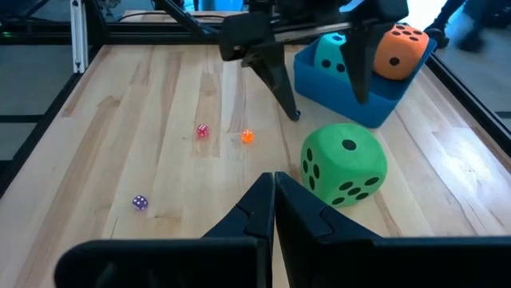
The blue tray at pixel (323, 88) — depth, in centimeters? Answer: around 44.2 cm
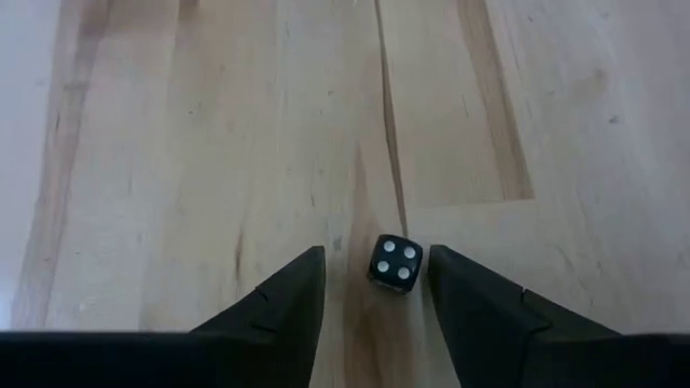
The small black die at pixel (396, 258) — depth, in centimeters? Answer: around 10.2 cm
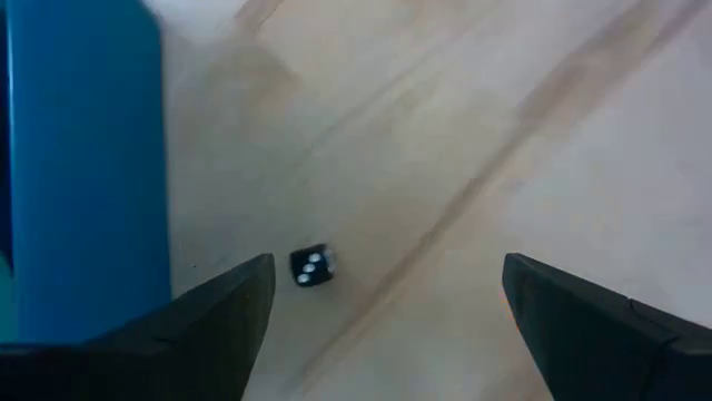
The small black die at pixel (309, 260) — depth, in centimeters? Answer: around 13.0 cm
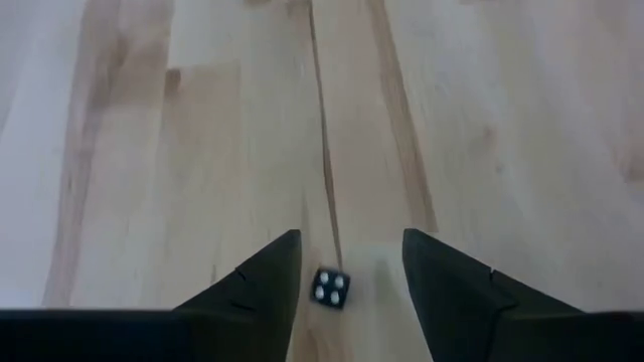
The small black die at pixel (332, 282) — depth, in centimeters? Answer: around 13.5 cm
